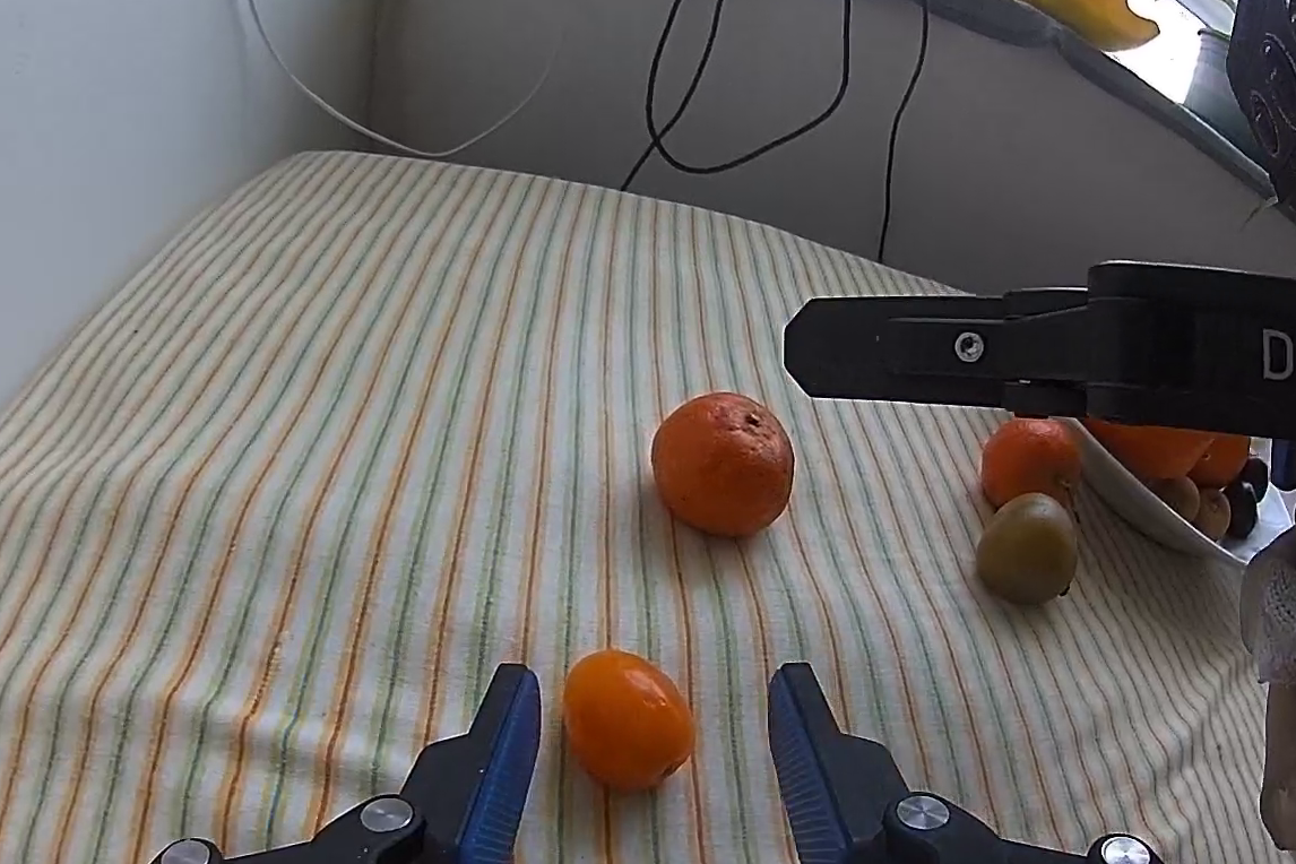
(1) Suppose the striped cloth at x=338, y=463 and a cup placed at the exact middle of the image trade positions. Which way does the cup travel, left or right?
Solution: left
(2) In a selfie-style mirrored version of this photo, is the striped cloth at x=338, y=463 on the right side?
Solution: yes
